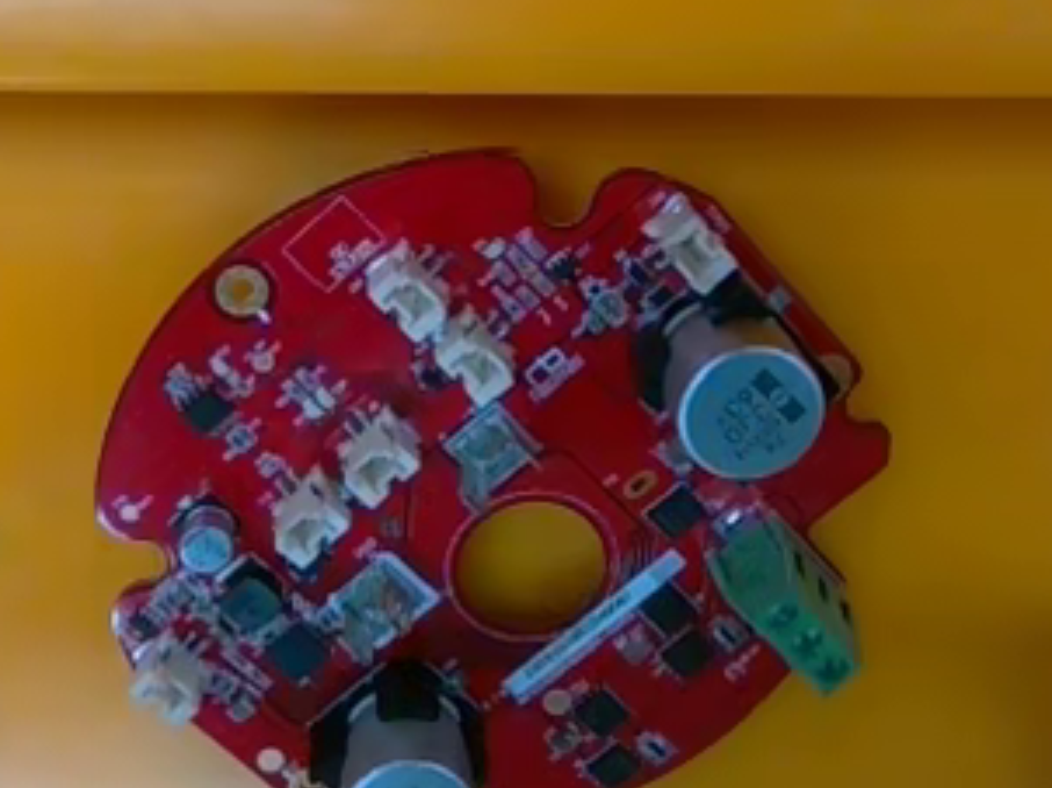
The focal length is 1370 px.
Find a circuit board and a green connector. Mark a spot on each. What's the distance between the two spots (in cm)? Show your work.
Circuit board: pixel (311, 455), depth ≈ 16.3 cm
Green connector: pixel (789, 594), depth ≈ 15.7 cm
Difference in the image plane ≈ 5.8 cm
Depth difference = 16.3 − 15.7 = 0.6 cm
Distance = √(difference in the image plane² + depth difference²) = √(5.8² + 0.6²) = 5.8 cm
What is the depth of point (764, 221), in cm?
16.3
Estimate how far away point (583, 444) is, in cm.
16.4
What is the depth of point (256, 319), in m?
0.16
